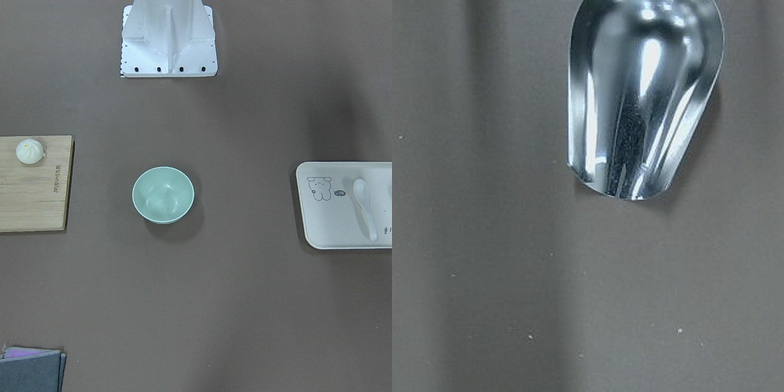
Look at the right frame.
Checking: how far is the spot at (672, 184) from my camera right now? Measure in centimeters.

The spot at (672, 184) sits about 37.5 centimeters away.

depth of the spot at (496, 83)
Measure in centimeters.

Depth: 39.3 centimeters.

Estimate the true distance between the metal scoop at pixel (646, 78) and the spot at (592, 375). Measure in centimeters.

They're about 19.8 centimeters apart.

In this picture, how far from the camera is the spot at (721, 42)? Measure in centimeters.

33.9 centimeters from the camera.

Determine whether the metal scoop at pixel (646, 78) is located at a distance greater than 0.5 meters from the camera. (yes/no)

no

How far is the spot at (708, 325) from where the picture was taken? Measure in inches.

About 14.4 inches.

